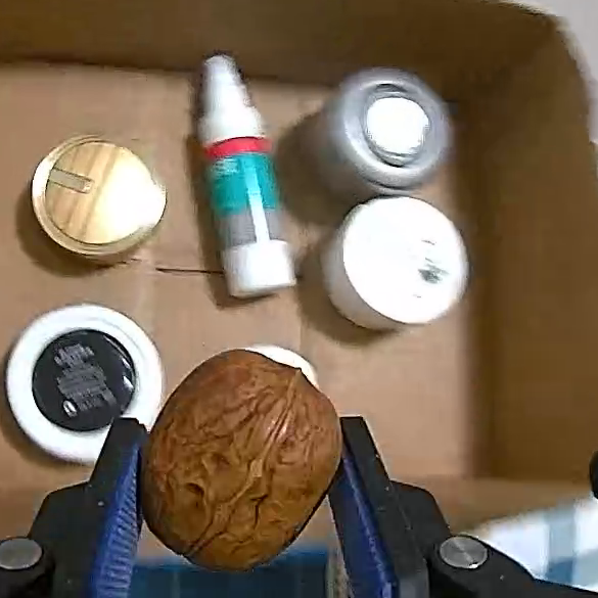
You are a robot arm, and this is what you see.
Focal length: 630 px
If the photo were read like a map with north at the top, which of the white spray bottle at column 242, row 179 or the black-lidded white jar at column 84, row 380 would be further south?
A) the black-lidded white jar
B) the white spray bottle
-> A
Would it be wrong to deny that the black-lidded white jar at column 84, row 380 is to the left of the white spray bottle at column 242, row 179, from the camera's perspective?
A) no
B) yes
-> B
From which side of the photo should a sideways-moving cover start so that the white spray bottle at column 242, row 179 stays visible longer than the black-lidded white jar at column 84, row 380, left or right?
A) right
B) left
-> B
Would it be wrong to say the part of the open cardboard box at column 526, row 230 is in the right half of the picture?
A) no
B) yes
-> A
